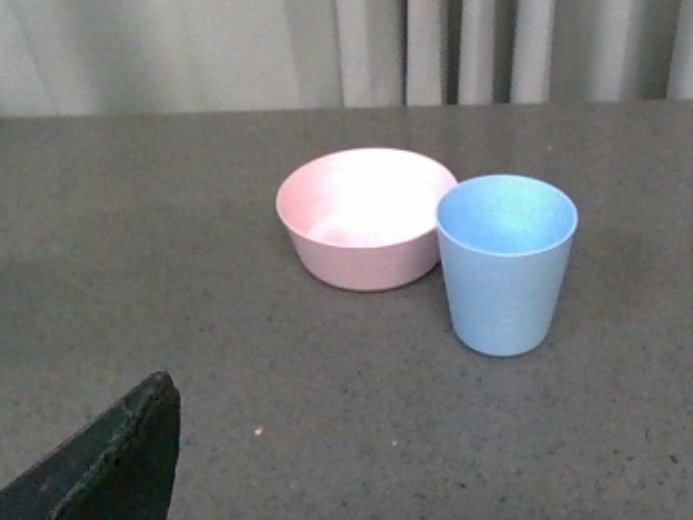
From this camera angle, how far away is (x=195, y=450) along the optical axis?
0.402m

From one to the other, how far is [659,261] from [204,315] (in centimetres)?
30.2

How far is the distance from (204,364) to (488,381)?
0.164 metres

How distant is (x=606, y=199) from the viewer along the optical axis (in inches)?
22.15

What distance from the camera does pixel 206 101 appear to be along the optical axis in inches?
29.41

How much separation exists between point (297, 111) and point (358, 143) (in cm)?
9.4

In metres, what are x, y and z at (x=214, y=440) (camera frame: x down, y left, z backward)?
(0.093, 0.067, -0.406)

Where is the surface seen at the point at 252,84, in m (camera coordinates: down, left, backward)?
(-0.167, 0.088, -0.728)

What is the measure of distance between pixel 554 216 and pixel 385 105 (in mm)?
339

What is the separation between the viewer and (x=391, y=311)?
1.564ft

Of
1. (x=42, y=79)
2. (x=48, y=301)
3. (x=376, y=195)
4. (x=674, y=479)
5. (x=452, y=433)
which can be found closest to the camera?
(x=674, y=479)

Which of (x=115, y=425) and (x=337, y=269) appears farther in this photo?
(x=337, y=269)

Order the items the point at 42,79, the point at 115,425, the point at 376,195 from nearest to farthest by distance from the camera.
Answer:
1. the point at 115,425
2. the point at 376,195
3. the point at 42,79

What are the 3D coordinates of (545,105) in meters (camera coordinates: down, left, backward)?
(-0.148, -0.191, -0.706)

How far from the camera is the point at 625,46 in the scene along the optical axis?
66.4cm

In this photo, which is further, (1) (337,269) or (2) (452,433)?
(1) (337,269)

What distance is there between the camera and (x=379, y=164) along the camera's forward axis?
1.822 ft

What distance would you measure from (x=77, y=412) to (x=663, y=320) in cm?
34.2

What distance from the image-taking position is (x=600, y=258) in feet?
1.650

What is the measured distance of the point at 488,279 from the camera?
15.48 inches

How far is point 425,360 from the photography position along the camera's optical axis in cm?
43.9

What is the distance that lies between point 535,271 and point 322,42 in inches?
15.11

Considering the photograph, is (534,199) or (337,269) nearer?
(534,199)
